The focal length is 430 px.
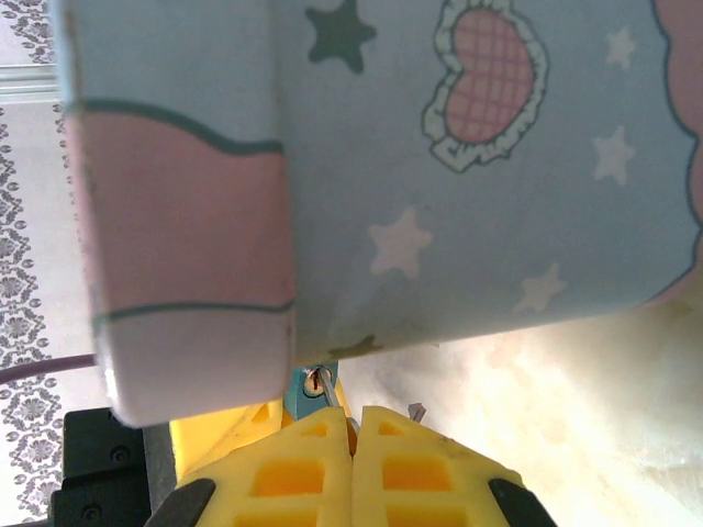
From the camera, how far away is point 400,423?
0.081 meters

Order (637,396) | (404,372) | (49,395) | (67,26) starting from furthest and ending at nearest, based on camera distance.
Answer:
(49,395), (404,372), (637,396), (67,26)

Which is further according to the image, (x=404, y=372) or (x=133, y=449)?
(x=404, y=372)

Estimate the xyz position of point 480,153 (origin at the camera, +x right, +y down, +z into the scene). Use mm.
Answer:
(15, -14, 51)

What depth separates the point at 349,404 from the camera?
11.73 inches

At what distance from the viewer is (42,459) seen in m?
0.604

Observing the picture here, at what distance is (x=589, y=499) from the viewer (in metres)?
0.107

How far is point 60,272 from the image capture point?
0.644m

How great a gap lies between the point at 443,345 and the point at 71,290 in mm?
666

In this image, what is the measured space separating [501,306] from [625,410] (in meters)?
0.057

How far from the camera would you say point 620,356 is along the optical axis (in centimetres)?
9.1

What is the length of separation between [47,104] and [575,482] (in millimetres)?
833

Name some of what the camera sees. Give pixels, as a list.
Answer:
- padlock [299, 387]
- thin silvery key [334, 395]

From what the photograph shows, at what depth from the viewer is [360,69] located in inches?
1.78

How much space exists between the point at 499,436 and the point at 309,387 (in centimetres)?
6.8

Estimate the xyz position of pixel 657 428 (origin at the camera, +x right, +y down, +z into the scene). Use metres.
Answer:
(0.062, 0.032, 0.086)

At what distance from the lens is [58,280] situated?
0.642 meters

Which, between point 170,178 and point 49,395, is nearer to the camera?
point 170,178
